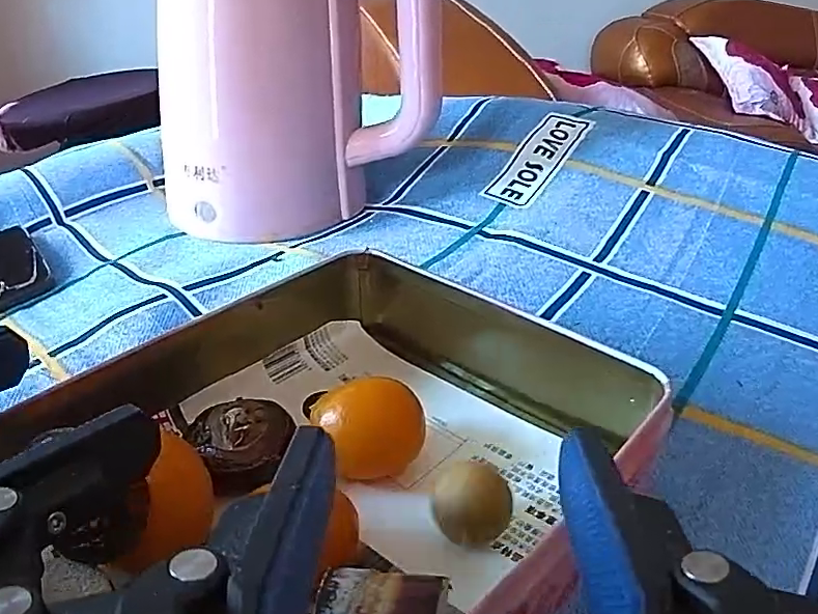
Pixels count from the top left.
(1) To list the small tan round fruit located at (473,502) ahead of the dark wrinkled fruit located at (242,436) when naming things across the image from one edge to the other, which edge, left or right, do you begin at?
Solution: right
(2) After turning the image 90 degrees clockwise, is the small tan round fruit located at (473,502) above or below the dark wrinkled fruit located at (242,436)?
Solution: below
